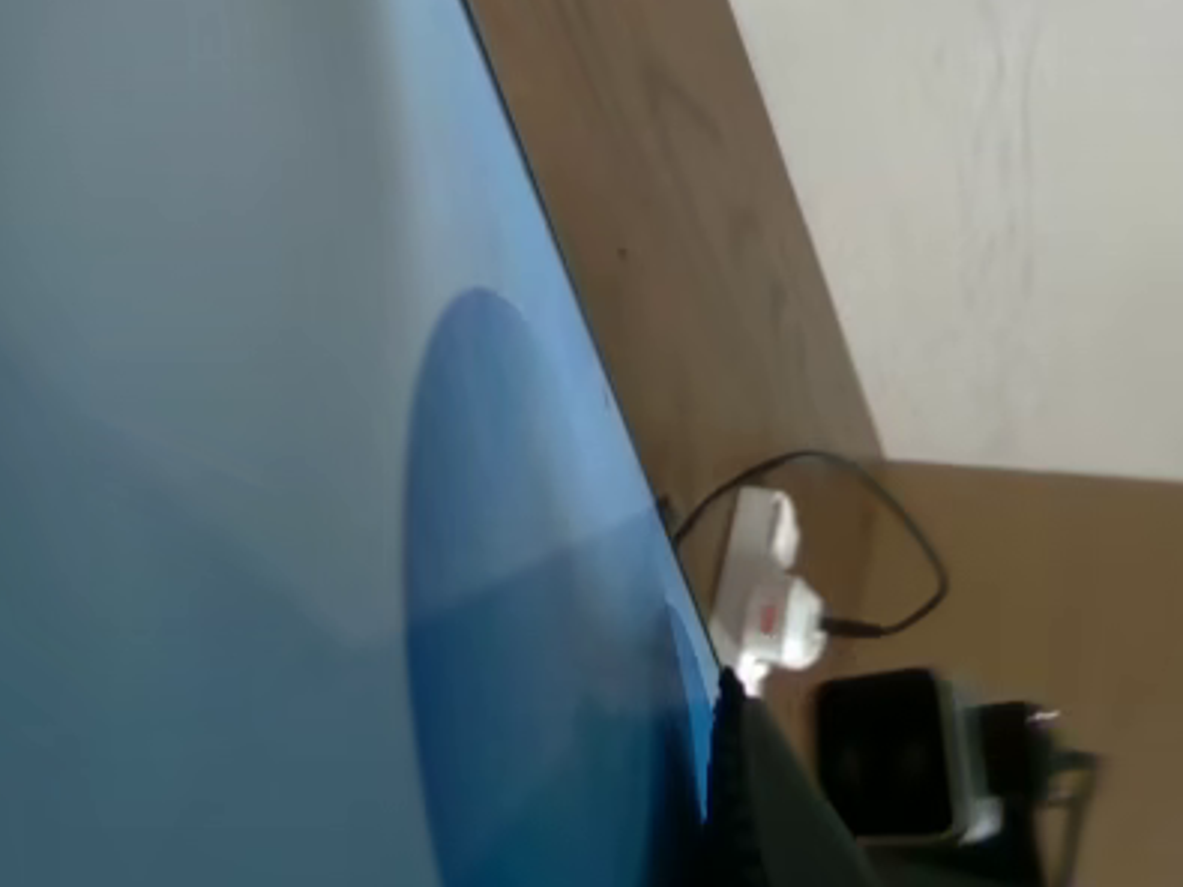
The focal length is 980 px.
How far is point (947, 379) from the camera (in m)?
0.86
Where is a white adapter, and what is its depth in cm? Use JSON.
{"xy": [768, 636], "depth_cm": 55.2}
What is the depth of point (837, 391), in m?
0.77
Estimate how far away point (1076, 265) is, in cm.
68.6
